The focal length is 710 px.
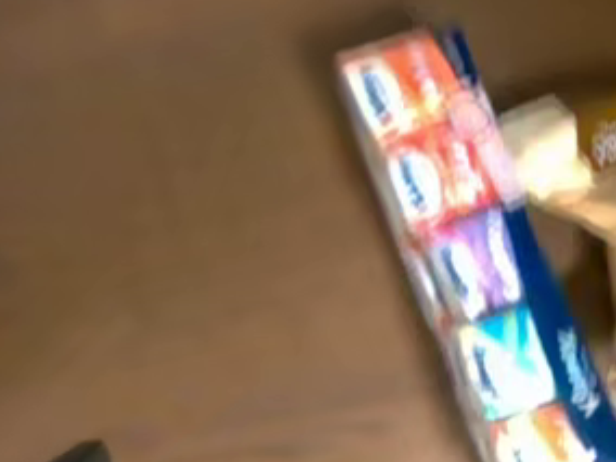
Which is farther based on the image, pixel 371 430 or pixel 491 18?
pixel 491 18

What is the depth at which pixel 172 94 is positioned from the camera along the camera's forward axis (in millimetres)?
453

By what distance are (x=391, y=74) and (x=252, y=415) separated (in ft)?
0.70

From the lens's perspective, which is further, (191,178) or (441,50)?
(191,178)

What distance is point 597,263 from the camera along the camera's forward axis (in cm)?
42.5

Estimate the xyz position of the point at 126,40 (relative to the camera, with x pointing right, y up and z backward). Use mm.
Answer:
(-113, 121, -460)

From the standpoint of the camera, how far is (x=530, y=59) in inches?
17.58

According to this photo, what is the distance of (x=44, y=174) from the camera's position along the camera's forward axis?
44.9 centimetres

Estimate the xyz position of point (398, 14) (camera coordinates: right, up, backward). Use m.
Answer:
(0.060, 0.142, -0.455)

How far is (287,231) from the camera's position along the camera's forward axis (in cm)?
43.7

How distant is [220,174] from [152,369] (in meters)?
0.12

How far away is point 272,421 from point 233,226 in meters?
0.12

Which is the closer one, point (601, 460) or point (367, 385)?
point (601, 460)

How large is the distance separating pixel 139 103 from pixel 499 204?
232mm

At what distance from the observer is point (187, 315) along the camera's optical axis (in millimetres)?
432

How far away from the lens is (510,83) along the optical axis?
1.459 feet

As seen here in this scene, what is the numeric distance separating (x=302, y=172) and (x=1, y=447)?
0.23m

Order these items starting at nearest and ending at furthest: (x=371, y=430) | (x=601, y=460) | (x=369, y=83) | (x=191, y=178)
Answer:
(x=601, y=460) < (x=369, y=83) < (x=371, y=430) < (x=191, y=178)

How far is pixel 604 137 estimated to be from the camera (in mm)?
402

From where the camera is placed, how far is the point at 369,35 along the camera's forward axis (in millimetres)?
453

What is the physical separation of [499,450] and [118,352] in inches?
8.90

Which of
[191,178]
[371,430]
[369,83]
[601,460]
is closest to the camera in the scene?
[601,460]

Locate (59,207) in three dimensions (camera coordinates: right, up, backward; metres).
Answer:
(-0.148, 0.015, -0.445)
